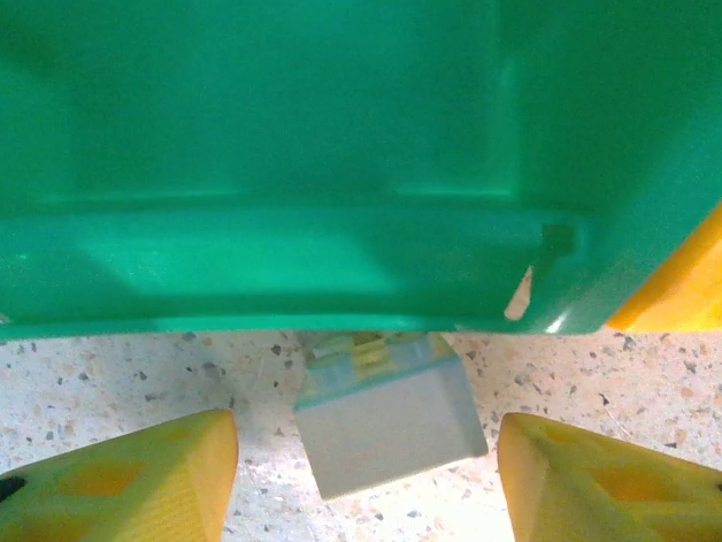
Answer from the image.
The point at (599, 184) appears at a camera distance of 2.4 inches.
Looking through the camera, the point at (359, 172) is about 4.1 inches away.
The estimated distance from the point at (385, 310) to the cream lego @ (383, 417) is 0.8 inches.
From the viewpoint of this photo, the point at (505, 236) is 2.5 inches away.
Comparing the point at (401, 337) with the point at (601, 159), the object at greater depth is the point at (401, 337).
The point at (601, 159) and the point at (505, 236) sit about 0.7 inches from each other.
